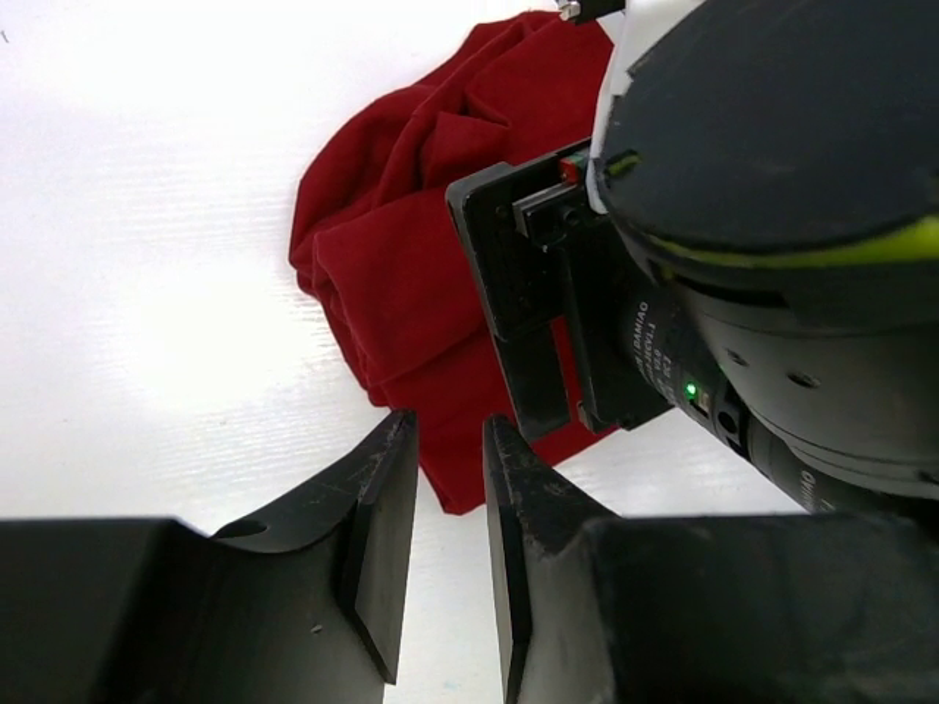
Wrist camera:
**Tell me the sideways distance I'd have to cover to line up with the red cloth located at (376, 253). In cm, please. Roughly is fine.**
It's 4 cm to the left.

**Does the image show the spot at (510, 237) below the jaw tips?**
No.

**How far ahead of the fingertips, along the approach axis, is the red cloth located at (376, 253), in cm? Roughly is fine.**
12 cm ahead.

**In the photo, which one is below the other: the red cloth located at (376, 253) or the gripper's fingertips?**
In the photo, the gripper's fingertips are below the red cloth located at (376, 253).

